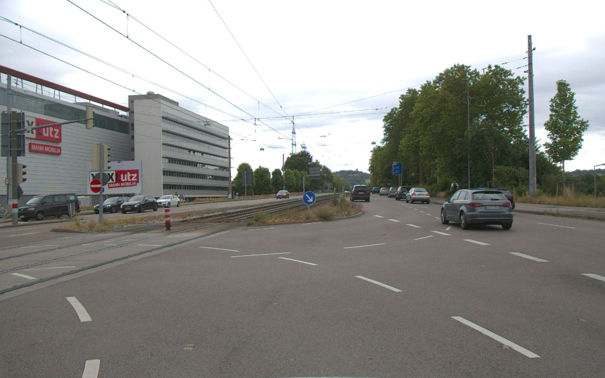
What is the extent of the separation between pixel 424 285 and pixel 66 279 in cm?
609

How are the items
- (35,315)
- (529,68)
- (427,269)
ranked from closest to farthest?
1. (35,315)
2. (427,269)
3. (529,68)

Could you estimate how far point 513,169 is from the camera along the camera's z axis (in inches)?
1770

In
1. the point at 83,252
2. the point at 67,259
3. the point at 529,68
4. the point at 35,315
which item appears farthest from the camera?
the point at 529,68

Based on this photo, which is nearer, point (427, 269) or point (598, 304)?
point (598, 304)

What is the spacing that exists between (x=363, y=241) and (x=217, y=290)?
727 cm

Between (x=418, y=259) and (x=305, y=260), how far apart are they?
2.39 metres

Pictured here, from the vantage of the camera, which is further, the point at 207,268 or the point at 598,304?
the point at 207,268

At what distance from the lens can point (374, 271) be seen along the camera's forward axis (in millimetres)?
9251

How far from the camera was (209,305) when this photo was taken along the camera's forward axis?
6864mm

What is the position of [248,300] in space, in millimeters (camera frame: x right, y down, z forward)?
(-746, 1471, 7164)

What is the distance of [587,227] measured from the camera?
1842cm

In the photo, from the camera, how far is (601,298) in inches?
276

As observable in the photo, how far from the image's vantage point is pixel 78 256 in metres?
12.0

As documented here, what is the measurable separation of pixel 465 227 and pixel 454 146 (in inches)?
1628

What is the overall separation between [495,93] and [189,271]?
52868 mm

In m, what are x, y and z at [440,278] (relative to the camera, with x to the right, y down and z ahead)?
(2.29, 1.42, 8.49)

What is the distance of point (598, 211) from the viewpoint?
84.4 feet

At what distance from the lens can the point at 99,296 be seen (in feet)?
24.7

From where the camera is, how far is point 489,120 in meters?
50.9

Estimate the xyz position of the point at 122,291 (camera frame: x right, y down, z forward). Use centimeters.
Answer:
(-272, 148, 783)

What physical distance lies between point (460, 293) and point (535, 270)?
2.65 metres

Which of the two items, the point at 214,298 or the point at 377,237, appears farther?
the point at 377,237
